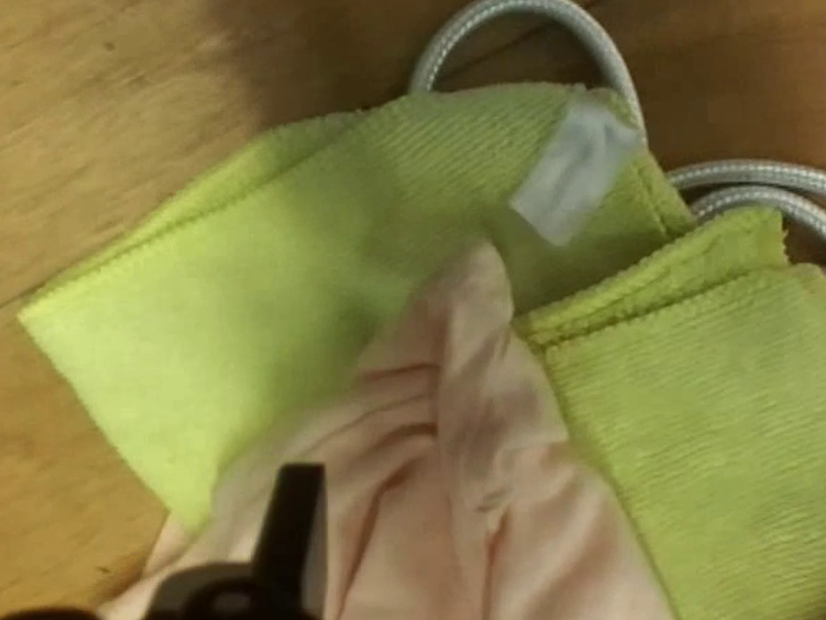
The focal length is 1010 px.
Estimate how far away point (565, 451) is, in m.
0.21
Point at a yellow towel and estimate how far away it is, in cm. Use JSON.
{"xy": [733, 422], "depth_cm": 23.1}
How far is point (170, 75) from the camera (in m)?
0.26
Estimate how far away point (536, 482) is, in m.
0.21
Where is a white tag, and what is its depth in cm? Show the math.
Location: (592, 143)
Edges: (533, 226), (613, 112)
Span in pixels = √((613 − 533)² + (226 − 112)²) = 139 px
Physical span ≈ 3.2 cm
Distance from the camera = focal length × physical span ÷ span in pixels = 1010 × 3.2 ÷ 139 = 23.3 cm
